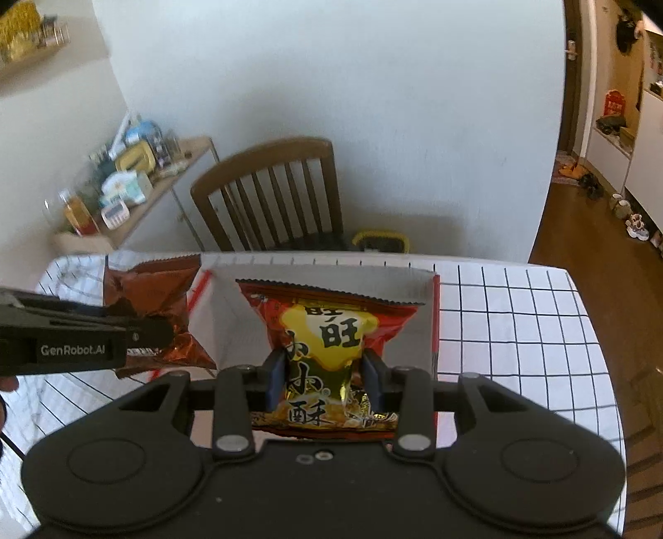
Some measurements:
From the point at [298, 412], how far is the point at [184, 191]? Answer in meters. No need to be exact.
0.98 meters.

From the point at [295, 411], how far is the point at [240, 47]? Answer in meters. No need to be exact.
1.08 meters.

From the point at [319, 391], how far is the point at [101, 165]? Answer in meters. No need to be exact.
1.10 meters.

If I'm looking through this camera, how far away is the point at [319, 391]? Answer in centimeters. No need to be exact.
13 centimeters.

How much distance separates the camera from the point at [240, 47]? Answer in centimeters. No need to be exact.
76 centimeters.

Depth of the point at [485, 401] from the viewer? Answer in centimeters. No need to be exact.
8 centimeters.

